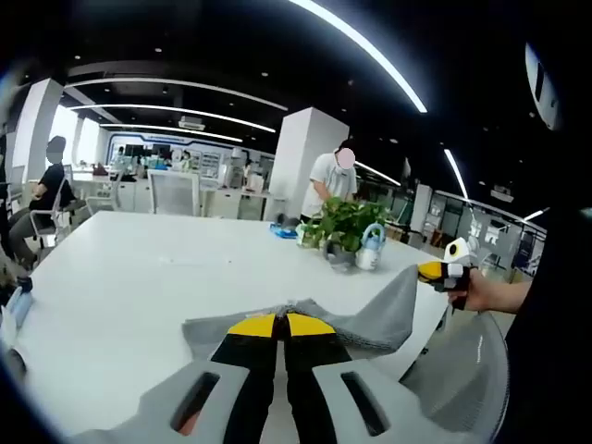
### Along the viewing direction, how far away is the person at x=330, y=180?
A) 1.72 m
B) 2.83 m
C) 7.68 m
D) 4.66 m
A

### Find the distance between the spot at x=243, y=130 and the camera.
A) 3.21 m
B) 1.88 m
C) 1.10 m
D) 5.49 m
D

### Next: the small spray bottle at x=370, y=250 or the spot at x=326, y=153, which is closer to the camera?
A) the small spray bottle at x=370, y=250
B) the spot at x=326, y=153
A

### What's the spatial distance between the small spray bottle at x=370, y=250 and the spot at x=286, y=228?
A) 0.48 m
B) 0.31 m
A

### Is the potted plant at x=343, y=223 out past 1 m from the camera?
A) No
B) Yes
A

